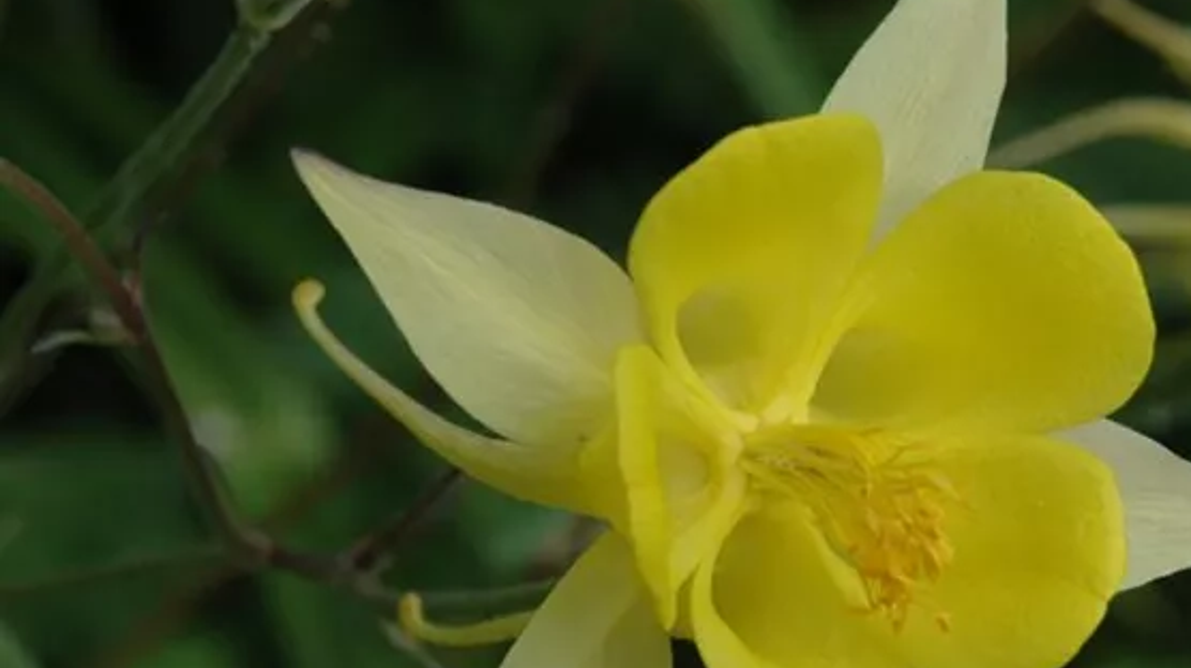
the flower center seen at (862, 504) camera distance: 0.21 meters
the spot at (930, 243) distance to camera: 0.20 meters
the spot at (984, 604) distance from the spot at (930, 243): 0.02 meters
sensor-to-spot at (984, 604) distance: 0.21 meters
range to the spot at (879, 544): 0.21 meters
range to the spot at (864, 525): 0.21 meters
